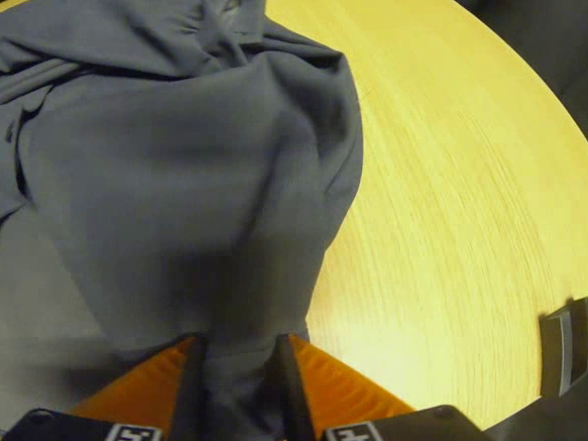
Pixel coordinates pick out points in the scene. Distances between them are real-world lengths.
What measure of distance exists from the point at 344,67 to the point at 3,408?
32.2 cm

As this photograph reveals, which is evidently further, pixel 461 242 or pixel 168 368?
pixel 461 242

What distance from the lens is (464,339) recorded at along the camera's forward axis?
160 mm

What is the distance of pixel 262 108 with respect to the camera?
18.3 cm

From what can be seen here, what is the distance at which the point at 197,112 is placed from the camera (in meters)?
0.167

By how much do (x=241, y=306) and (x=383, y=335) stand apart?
7.7 centimetres

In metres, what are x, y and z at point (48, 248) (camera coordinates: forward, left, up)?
(0.140, 0.134, -0.020)

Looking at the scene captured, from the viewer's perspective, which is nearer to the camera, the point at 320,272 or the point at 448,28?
the point at 320,272

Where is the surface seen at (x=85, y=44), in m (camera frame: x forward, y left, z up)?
(0.170, 0.150, 0.152)

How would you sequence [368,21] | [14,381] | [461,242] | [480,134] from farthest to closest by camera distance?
[368,21], [480,134], [461,242], [14,381]

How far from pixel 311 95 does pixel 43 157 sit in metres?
0.166

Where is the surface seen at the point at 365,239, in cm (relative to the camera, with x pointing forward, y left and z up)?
(17.7, -4.0, -1.2)

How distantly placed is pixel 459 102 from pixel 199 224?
0.248 metres

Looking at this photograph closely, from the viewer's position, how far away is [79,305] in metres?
0.133

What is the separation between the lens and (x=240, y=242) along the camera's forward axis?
0.155 metres

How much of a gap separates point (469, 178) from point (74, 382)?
283 millimetres

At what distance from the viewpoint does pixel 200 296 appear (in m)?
0.145

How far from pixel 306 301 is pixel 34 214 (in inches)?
6.54

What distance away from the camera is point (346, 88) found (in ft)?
0.602

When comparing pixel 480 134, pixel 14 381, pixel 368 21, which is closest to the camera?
pixel 14 381

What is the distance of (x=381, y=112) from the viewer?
0.222 meters

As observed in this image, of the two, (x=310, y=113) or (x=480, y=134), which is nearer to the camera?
(x=310, y=113)

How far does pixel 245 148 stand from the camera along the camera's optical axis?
17.1 cm
